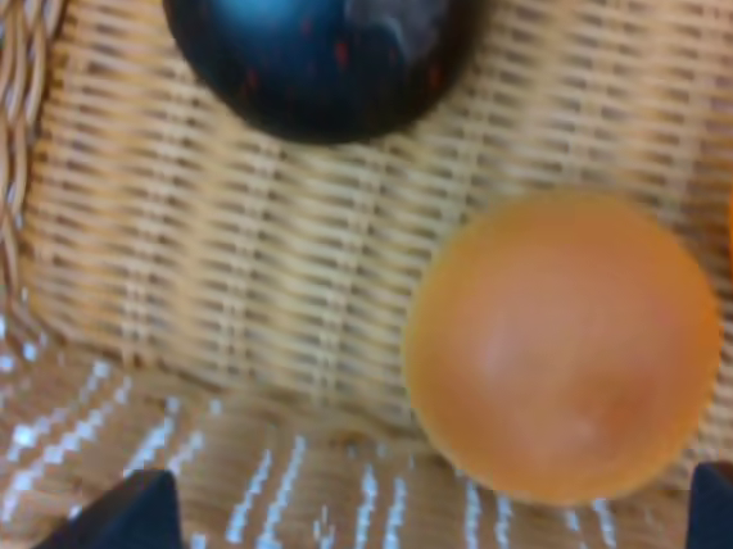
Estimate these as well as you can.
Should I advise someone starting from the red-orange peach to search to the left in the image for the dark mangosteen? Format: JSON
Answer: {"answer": "yes"}
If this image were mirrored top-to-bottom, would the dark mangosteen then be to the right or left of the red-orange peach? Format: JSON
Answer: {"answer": "left"}
